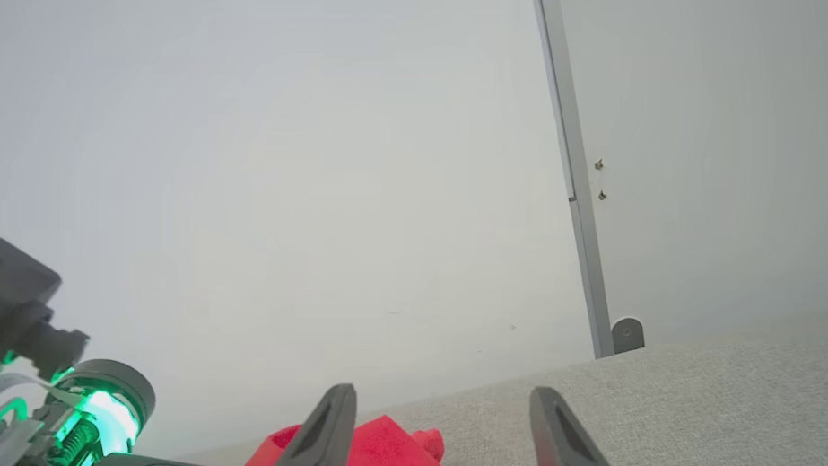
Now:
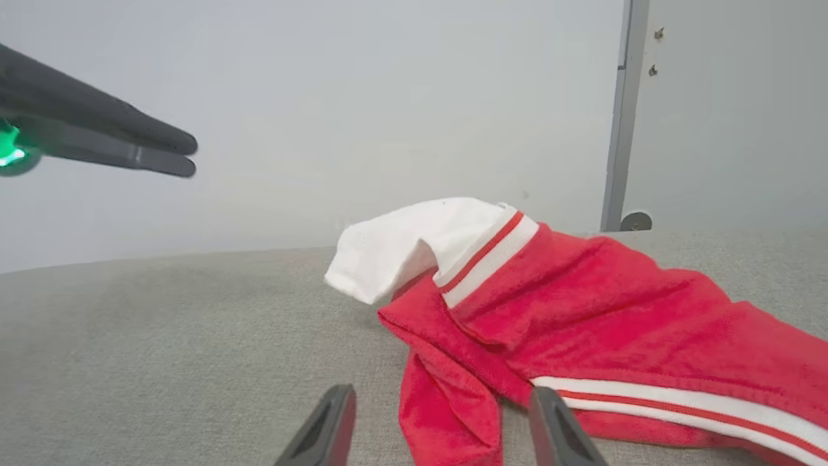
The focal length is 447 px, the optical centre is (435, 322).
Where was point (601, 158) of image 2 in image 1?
[576, 281]
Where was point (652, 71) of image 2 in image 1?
[601, 196]
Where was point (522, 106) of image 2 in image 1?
[488, 250]
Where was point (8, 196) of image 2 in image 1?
hidden
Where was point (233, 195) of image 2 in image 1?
[222, 383]
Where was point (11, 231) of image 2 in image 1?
hidden
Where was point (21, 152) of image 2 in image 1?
moved
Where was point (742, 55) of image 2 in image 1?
[680, 164]
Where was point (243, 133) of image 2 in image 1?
[226, 324]
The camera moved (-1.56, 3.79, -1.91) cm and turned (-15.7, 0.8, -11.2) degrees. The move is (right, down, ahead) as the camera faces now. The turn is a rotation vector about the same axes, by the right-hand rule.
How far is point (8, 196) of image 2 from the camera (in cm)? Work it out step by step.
Same point in image 1: hidden, so can't triangulate
Depth ≈ 70.1 cm
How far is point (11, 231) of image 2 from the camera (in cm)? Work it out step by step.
Same point in image 1: hidden, so can't triangulate
Depth ≈ 74.2 cm
